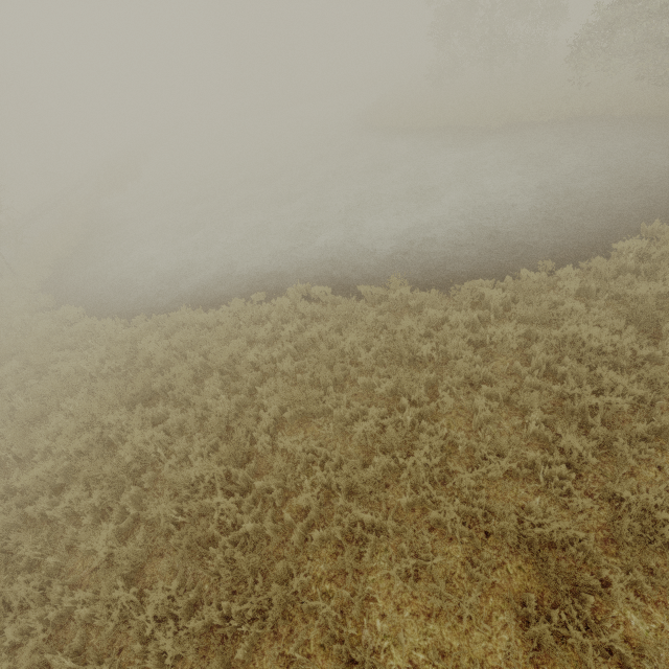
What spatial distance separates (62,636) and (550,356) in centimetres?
844

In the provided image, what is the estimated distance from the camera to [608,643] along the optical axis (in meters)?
3.23

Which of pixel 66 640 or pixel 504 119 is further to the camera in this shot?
pixel 504 119

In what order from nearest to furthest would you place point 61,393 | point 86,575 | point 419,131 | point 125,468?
point 86,575 → point 125,468 → point 61,393 → point 419,131

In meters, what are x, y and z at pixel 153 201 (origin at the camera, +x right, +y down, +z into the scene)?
(-12.78, -9.39, 23.58)

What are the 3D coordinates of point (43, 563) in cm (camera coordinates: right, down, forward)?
(-465, 366, 534)

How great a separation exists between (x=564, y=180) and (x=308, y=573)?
46.2 ft

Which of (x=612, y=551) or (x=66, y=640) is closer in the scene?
(x=612, y=551)

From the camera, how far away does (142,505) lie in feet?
18.5

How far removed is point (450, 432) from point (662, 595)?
275 cm

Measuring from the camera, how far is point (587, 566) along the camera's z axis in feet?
12.8

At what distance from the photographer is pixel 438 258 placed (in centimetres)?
967

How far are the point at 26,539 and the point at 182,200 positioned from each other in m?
21.3

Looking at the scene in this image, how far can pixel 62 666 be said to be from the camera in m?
3.91

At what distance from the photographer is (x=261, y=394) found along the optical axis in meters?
6.80

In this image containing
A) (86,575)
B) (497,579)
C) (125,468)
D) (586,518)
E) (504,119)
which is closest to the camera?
(497,579)

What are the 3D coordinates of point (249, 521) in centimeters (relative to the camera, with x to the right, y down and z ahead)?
(-122, 267, 479)

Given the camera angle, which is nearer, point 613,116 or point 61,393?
point 61,393

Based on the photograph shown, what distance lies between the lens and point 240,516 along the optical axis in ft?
16.1

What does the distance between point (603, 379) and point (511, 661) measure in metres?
3.89

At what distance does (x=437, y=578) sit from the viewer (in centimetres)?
386

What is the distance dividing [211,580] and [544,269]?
8.85 metres

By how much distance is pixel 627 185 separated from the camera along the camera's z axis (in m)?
10.5
